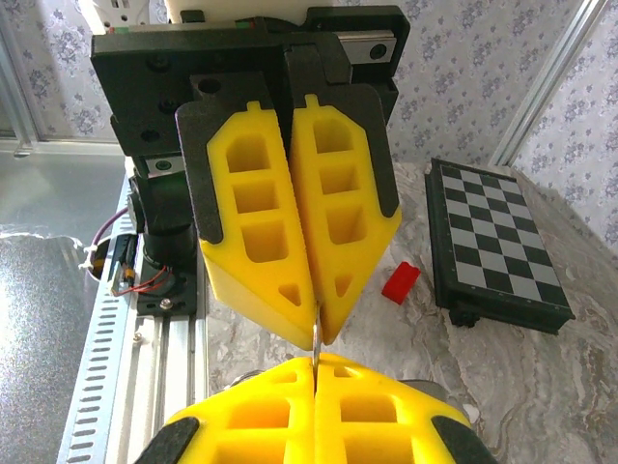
**How far from the camera would you say the spot at pixel (486, 323) is, in cm?**
about 53.0 cm

**Where in the image can you see a chessboard?**
(492, 242)

**Locate the small red block and estimate the distance from the camera (cm).**
(400, 282), 53.4 cm

